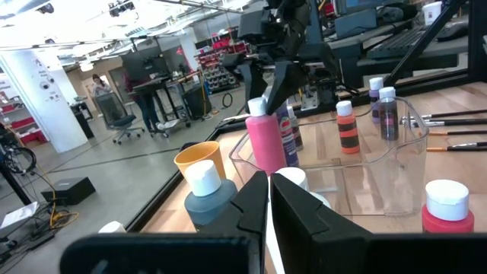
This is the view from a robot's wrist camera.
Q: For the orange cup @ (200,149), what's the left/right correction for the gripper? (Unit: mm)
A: left: 93mm
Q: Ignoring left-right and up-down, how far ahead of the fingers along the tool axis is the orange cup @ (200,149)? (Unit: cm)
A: 31.6cm
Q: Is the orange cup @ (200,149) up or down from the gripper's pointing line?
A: down
